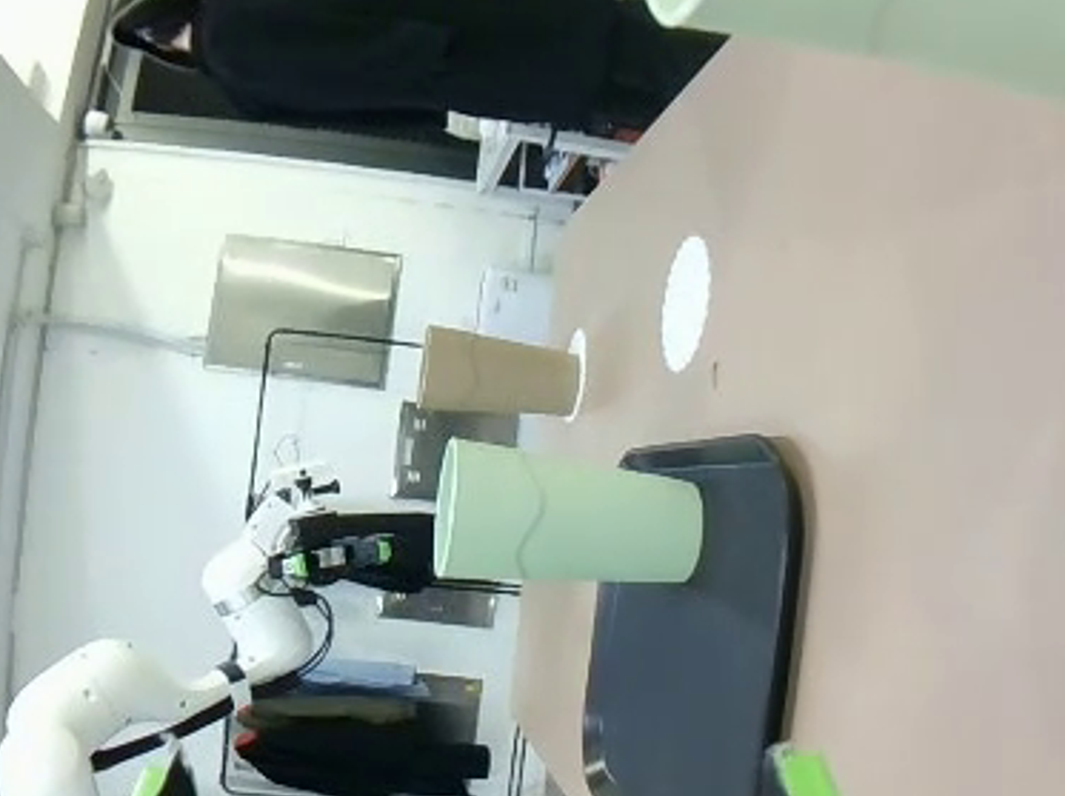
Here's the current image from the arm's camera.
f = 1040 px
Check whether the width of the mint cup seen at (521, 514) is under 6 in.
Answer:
Yes.
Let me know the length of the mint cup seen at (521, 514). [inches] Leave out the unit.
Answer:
6.3
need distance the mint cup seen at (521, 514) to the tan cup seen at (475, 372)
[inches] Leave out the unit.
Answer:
16.9
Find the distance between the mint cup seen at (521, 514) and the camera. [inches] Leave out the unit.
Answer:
23.6
